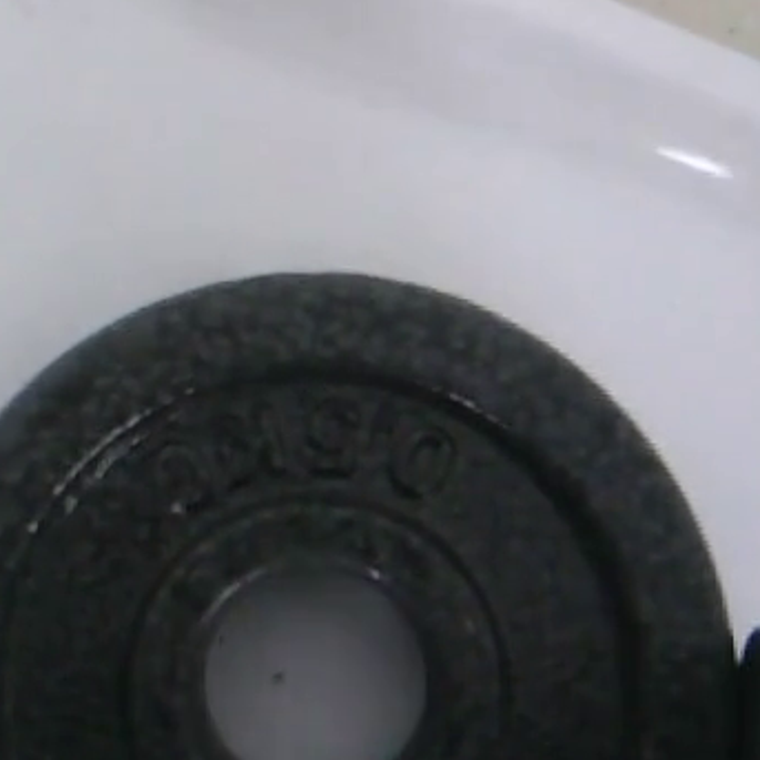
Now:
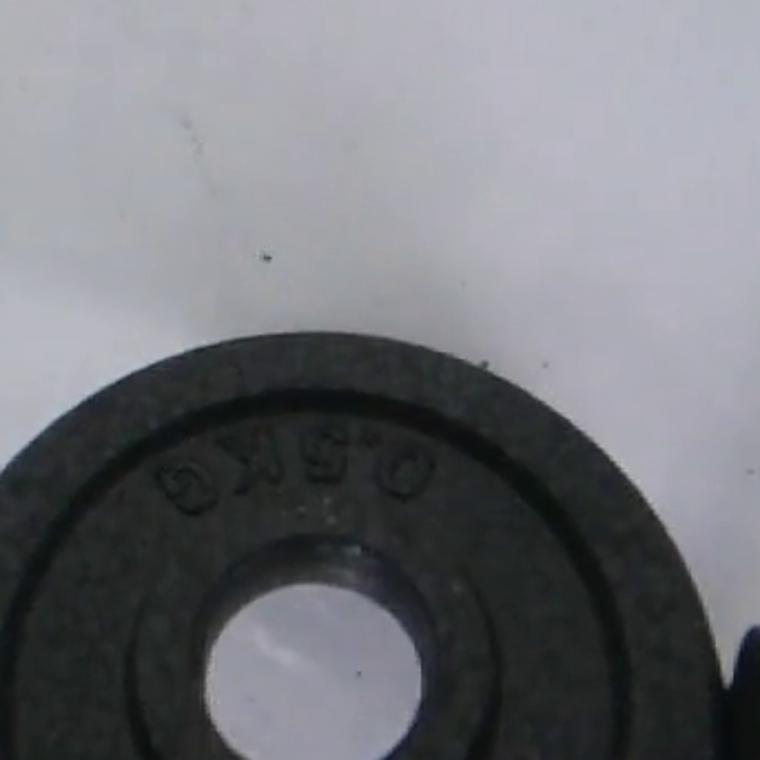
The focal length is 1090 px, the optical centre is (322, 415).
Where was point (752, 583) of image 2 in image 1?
out of view
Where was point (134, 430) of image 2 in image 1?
moved
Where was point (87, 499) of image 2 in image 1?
moved
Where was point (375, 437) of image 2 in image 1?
moved
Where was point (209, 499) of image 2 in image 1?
moved
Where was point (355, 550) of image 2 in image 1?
moved
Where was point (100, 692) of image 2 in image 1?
moved
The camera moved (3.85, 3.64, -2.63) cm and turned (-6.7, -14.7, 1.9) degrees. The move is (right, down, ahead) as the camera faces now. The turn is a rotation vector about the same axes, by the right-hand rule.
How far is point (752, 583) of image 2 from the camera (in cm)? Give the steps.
Same point in image 1: out of view, so can't triangulate
Depth by eye ~ 14.3 cm
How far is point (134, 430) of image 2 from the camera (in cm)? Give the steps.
Same point in image 1: it moved, so can't triangulate
Depth by eye ~ 10.9 cm
